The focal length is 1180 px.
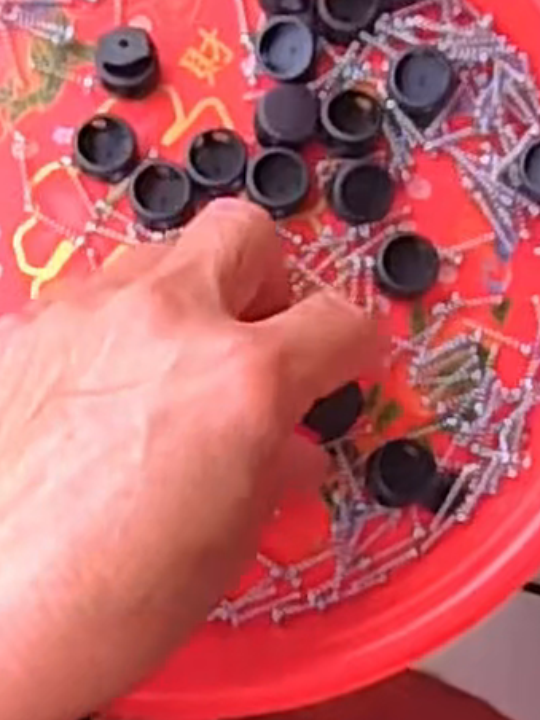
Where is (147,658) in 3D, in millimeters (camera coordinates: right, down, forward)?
(-24, 58, 227)

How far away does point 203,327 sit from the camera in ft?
0.773

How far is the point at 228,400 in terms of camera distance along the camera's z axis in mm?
227

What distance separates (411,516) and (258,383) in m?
0.101

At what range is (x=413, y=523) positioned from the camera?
1.033ft

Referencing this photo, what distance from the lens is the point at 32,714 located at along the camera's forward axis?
0.215 metres

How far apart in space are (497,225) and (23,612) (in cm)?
17.8

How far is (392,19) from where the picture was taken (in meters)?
0.334

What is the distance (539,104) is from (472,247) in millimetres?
45

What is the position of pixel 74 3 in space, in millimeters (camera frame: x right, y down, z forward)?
(-55, -100, 334)

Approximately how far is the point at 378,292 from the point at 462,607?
0.087 metres

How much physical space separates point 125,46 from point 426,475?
139 millimetres

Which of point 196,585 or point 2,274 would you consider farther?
point 2,274

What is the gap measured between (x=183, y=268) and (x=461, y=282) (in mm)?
104

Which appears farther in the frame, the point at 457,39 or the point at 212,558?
the point at 457,39

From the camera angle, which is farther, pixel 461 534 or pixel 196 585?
pixel 461 534

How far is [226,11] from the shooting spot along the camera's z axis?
1.101ft

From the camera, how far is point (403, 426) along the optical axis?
31.9 cm

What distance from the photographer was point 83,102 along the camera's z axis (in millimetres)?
329

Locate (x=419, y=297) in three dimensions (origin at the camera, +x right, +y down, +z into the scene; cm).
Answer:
(4.1, -1.7, 32.3)

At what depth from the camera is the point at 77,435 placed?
227 mm
